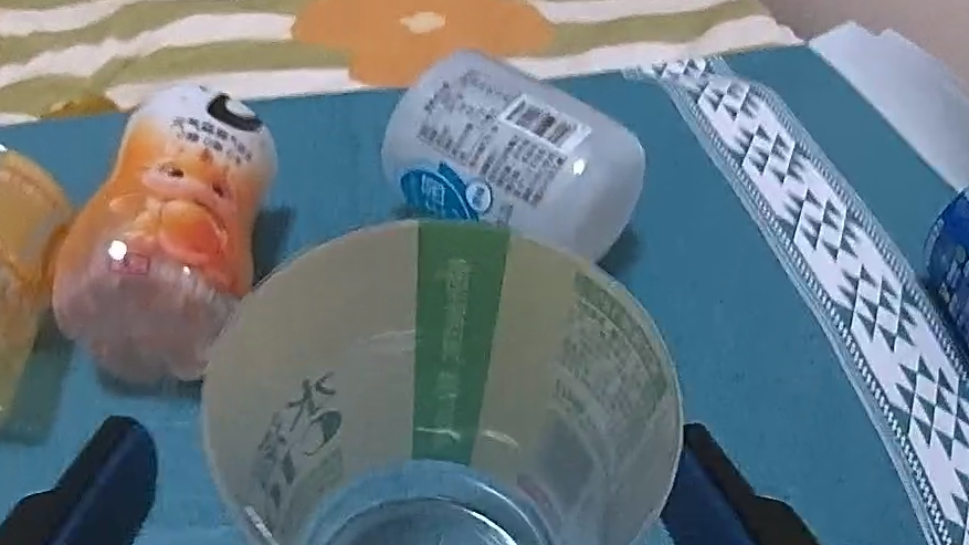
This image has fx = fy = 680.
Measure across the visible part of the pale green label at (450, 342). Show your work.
Physical size ~ 1.5 cm
Endpoints: (415, 341), (493, 344)
Size in the image = sqrt((493 - 415)**2 + (344 - 341)**2) = 78 px
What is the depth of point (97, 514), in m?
0.084
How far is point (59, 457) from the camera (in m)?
0.185
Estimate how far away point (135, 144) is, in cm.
20.8
